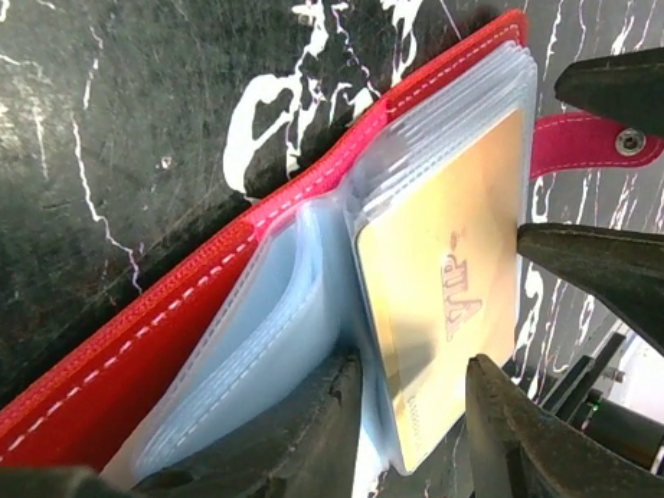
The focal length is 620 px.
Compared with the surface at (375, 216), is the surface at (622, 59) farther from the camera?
yep

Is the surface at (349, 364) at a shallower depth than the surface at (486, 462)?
nope

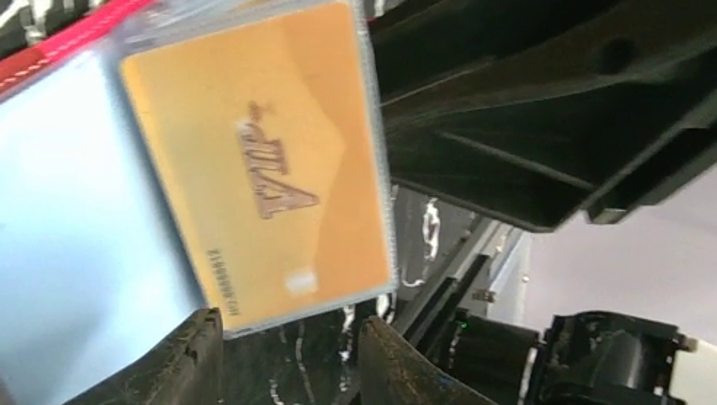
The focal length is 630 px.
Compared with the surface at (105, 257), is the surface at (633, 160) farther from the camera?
yep

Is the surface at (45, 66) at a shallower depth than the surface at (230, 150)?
yep

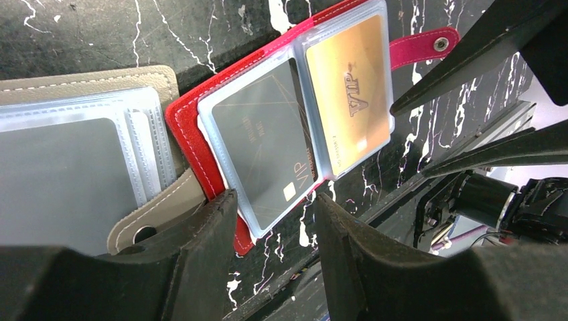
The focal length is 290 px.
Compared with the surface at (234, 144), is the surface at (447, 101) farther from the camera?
yep

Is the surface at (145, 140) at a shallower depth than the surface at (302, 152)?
yep

